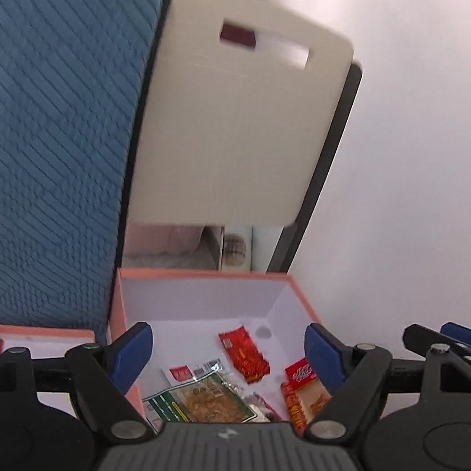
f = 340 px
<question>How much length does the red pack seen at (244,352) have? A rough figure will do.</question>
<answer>98 millimeters</answer>
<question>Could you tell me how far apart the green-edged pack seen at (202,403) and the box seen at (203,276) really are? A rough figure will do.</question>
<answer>192 millimeters</answer>
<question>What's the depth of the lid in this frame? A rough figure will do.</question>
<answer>457 millimeters</answer>
